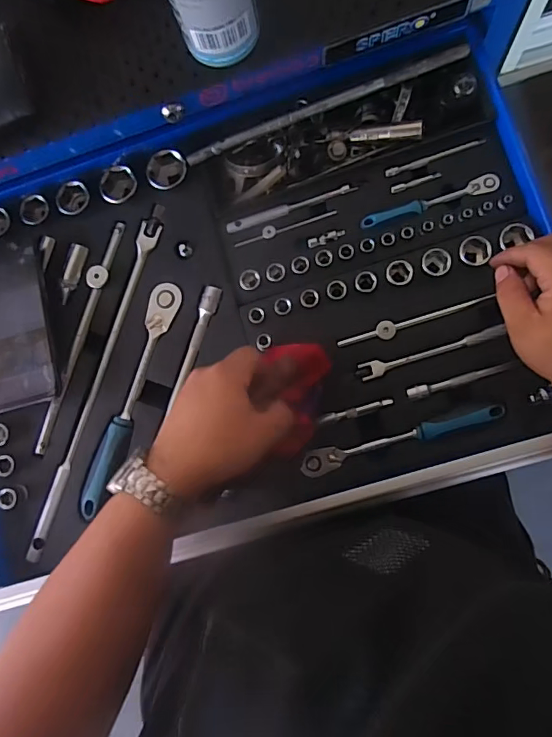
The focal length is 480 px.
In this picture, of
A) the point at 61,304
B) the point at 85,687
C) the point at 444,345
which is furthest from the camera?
the point at 61,304

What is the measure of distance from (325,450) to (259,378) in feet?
0.344

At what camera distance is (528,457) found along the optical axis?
400 mm

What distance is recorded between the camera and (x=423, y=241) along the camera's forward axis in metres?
0.448

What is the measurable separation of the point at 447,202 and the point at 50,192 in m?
0.400

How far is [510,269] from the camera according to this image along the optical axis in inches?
15.62

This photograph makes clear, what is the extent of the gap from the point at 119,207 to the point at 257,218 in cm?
14.5

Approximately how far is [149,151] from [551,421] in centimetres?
45.0

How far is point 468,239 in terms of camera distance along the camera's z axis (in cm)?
44.0

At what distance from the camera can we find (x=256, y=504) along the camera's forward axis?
424mm

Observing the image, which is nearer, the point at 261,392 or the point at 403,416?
the point at 261,392

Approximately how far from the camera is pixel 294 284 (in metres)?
0.460

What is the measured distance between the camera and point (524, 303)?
0.377 meters

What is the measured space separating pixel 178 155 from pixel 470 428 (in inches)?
14.99

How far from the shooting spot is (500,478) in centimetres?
53.1

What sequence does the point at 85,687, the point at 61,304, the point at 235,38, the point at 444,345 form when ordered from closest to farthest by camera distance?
the point at 85,687, the point at 235,38, the point at 444,345, the point at 61,304

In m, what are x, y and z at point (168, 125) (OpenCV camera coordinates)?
(-0.104, -0.234, 0.467)

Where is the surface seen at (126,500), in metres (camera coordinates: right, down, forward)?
(-0.106, 0.093, 0.341)

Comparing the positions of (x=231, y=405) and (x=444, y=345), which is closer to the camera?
(x=231, y=405)

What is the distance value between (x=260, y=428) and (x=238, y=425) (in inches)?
0.72

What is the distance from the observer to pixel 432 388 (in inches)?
17.36

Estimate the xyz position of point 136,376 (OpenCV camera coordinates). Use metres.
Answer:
(-0.138, 0.008, 0.481)

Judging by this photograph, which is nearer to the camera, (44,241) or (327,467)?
(327,467)
